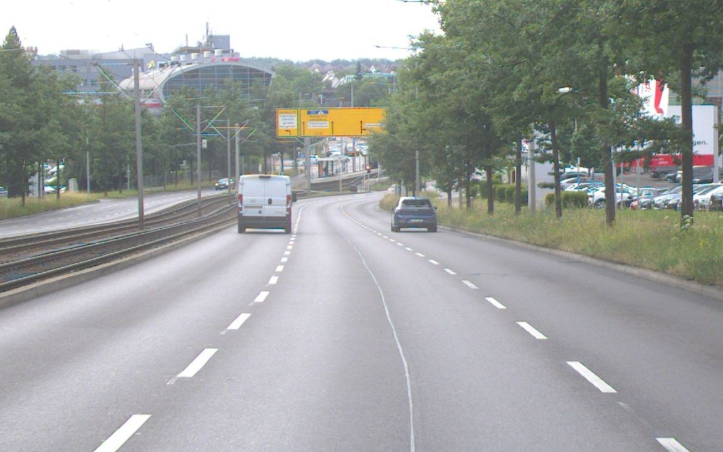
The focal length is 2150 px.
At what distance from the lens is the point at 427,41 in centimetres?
7918

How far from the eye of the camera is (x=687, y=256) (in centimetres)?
3737

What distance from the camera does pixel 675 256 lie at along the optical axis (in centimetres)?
4008

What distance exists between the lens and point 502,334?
22.5 m

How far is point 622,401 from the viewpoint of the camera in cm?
1551

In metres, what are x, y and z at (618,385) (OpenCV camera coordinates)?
(2.02, 1.25, 16.81)

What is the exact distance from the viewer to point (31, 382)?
1663 cm

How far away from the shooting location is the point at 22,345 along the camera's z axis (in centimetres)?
2008

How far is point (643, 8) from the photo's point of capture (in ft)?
101

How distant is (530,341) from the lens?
21.6 metres
